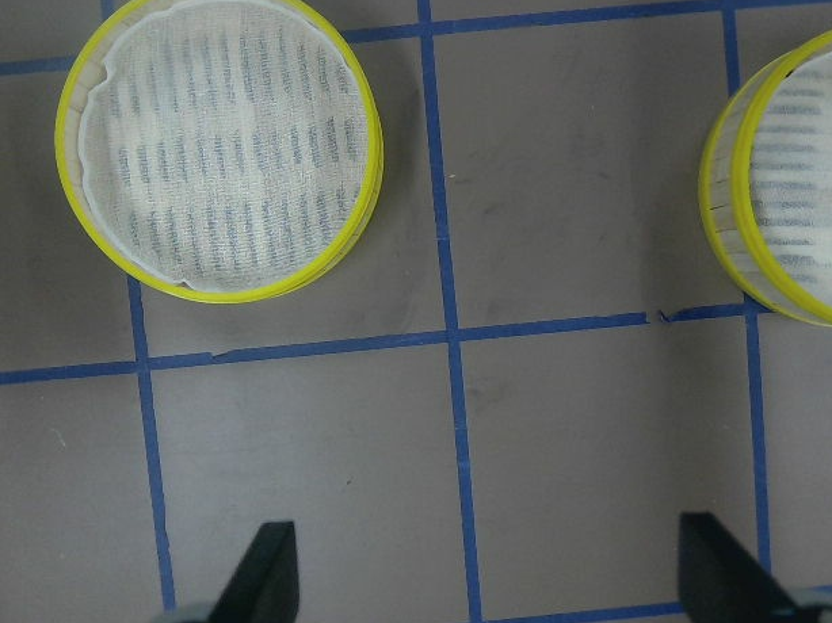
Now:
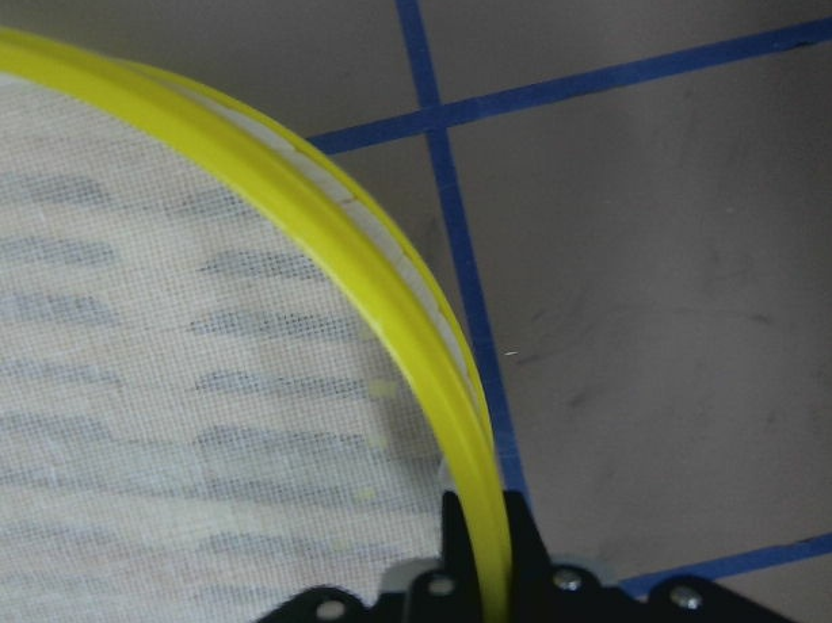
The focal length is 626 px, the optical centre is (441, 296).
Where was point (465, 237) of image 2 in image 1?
[434, 102]
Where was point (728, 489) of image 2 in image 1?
[572, 277]
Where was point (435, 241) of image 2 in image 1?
[416, 102]
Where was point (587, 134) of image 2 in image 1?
[514, 51]
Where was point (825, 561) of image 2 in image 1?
[626, 330]
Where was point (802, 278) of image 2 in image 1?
[631, 155]
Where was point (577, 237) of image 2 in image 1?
[501, 112]
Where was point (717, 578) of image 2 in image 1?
[560, 331]
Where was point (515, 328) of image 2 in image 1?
[457, 161]
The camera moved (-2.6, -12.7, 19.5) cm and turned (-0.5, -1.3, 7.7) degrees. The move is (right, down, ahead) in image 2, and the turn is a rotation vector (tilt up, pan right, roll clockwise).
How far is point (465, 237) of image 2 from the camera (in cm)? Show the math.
In image 1: (434, 102)
Lens distortion: small
Corrected for the turn = (434, 102) rotated by (0.5, 1.3, -7.7) degrees = (422, 98)
Shift in y = 98 - 237 = -139 px
Pixels from centre = 98 - 296 = -198 px
Depth = (focal length · move down - pixels from centre · move ahead) / shift = (626 · (-12.7) - (-198) · 19.5) / (-139) = (-7950.2 - (-3861)) / (-139) = -4089.2 / (-139) = 29.4 cm
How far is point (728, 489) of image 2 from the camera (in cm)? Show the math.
In image 1: (572, 277)
Lens distortion: small
Corrected for the turn = (572, 277) rotated by (0.5, 1.3, -7.7) degrees = (583, 253)
Shift in y = 253 - 489 = -236 px
Pixels from centre = 253 - 296 = -43 px
Depth = (focal length · move down - pixels from centre · move ahead) / shift = (626 · (-12.7) - (-43) · 19.5) / (-236) = (-7950.2 - (-838.5)) / (-236) = -7111.7 / (-236) = 30.1 cm
